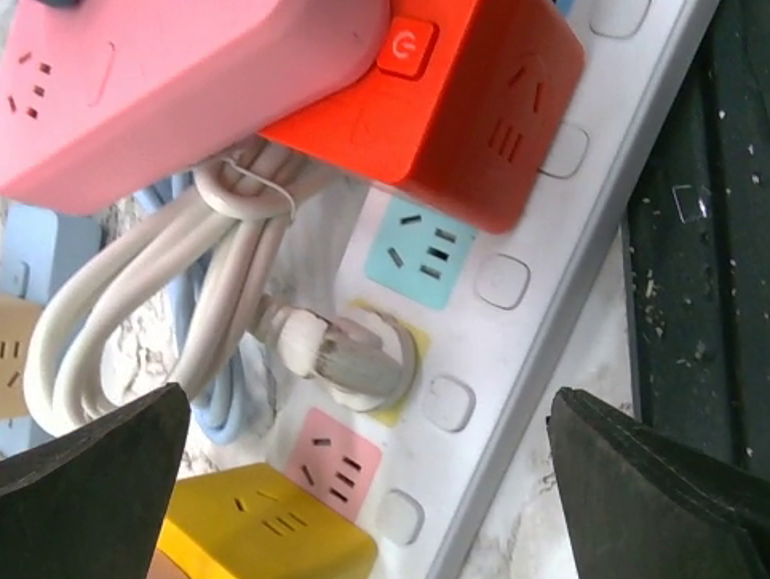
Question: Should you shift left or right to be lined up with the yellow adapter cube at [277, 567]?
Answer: left

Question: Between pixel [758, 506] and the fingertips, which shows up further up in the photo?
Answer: the fingertips

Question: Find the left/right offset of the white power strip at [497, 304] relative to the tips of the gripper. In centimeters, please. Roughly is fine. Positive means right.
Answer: +4

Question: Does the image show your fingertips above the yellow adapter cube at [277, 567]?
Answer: yes

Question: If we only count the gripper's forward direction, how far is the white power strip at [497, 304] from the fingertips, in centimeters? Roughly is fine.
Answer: 5

